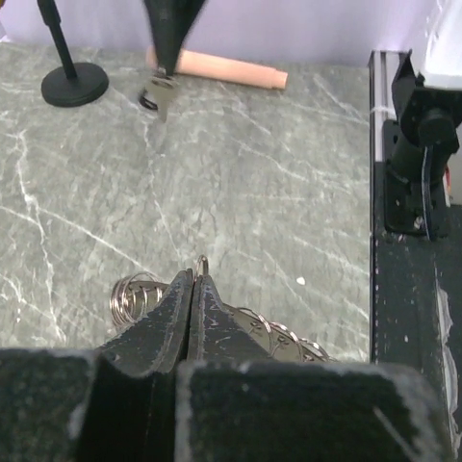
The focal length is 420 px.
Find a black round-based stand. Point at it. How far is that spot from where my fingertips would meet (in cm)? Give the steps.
Where the fingertips would meet: at (196, 282), depth ≈ 14.9 cm
Black round-based stand: at (68, 91), depth ≈ 66.5 cm
Ahead = object depth - fingertip depth = 66.5 - 14.9 = 51.6 cm
Right of the fingertips ≈ -22.6 cm
Down from the fingertips ≈ -24.5 cm
Distance = √(ahead² + right² + down²) = √(51.6² + (-22.6)² + (-24.5)²) = 61.4 cm
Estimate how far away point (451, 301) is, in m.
0.422
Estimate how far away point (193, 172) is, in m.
0.560
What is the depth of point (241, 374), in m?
0.033
